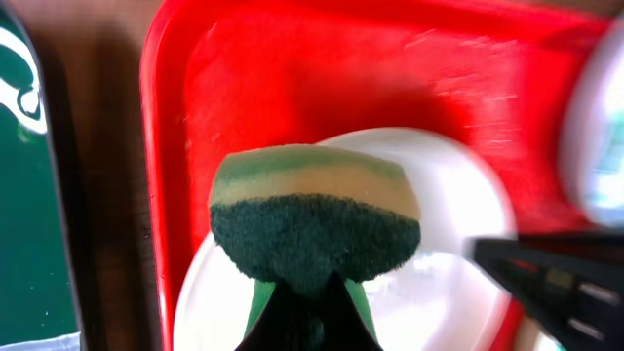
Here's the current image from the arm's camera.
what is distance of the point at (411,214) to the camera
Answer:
Roughly 3.3 inches.
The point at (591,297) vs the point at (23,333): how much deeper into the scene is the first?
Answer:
Roughly 0.9 inches.
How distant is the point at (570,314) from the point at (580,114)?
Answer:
Roughly 4.6 inches.
